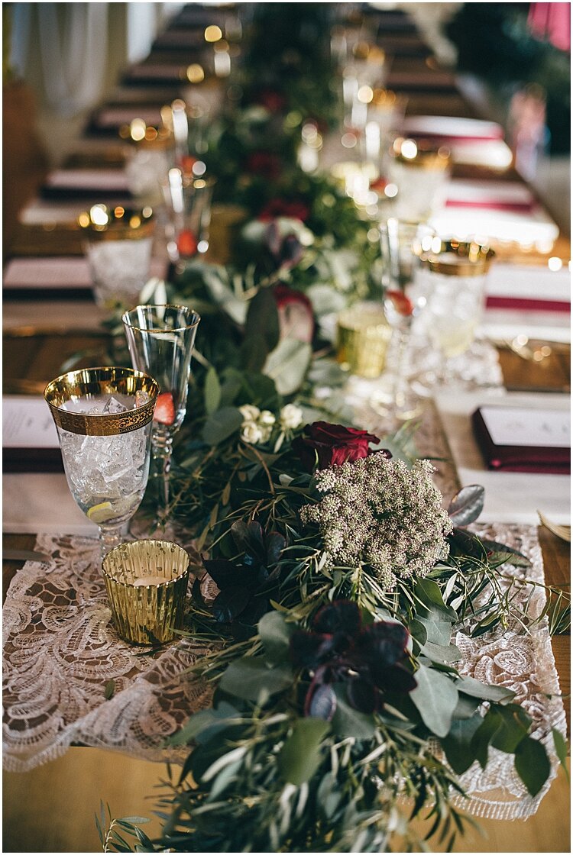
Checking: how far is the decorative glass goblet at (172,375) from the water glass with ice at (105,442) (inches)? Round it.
Around 5 in.
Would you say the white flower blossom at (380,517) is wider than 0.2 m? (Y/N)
N.
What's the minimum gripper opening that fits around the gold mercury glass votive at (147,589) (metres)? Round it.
Around 0.06 m.
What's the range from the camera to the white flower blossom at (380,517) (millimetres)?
Around 880 mm.
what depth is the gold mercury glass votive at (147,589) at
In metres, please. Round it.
Around 0.86 m.
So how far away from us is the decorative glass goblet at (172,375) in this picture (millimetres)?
Around 1005 mm.
